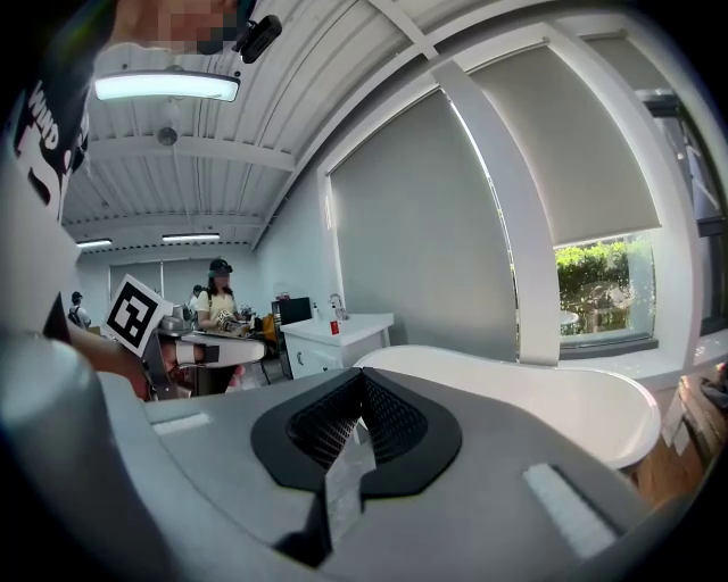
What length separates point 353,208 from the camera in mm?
1596

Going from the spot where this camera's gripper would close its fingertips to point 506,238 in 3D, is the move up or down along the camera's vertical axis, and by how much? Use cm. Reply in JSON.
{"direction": "up", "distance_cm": 31.9}

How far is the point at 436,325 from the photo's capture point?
44.32 inches

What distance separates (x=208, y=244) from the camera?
3313mm

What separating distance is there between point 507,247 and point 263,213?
3.767 metres

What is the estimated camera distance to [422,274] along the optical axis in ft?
3.848

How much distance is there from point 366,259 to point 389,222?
390mm

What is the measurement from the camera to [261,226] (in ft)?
10.260

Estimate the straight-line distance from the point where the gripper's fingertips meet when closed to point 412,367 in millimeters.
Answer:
938

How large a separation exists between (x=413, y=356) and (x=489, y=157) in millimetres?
1175

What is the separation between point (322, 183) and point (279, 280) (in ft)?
5.999

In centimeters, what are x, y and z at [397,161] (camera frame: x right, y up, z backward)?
(25.1, 100.4, -120.1)

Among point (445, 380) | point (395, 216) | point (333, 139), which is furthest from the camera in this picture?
point (333, 139)

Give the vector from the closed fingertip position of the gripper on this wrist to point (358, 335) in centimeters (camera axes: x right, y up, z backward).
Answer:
(-3.6, -23.1, -86.1)

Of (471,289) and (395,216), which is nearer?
(471,289)

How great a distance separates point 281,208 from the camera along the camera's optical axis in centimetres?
260.6

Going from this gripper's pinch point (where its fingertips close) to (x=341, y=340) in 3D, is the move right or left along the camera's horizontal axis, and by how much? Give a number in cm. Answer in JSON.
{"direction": "left", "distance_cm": 12.2}

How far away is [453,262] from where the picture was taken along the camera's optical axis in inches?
39.97

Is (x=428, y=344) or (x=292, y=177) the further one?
(x=292, y=177)

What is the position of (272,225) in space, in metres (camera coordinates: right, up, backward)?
(-1.812, 1.179, -2.992)

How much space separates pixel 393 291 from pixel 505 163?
1.112m

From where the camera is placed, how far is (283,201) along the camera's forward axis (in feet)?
8.261

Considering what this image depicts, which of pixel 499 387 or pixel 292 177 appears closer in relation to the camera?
pixel 499 387

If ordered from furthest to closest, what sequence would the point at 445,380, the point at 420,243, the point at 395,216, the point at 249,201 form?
1. the point at 249,201
2. the point at 395,216
3. the point at 420,243
4. the point at 445,380

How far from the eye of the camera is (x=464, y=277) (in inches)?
38.30

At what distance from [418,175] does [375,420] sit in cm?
140.0

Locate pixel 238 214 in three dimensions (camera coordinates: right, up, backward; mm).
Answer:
(-2464, 1395, -2732)
